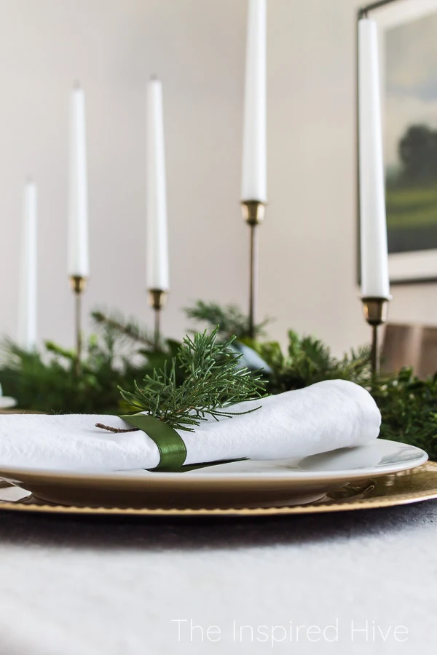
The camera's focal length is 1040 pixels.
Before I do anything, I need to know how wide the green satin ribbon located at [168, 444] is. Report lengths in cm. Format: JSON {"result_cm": 2.5}
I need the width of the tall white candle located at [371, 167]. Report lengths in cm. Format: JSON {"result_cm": 2.0}
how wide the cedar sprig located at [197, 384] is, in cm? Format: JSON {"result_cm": 4.9}
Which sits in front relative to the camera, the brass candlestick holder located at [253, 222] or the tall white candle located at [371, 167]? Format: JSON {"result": "tall white candle"}
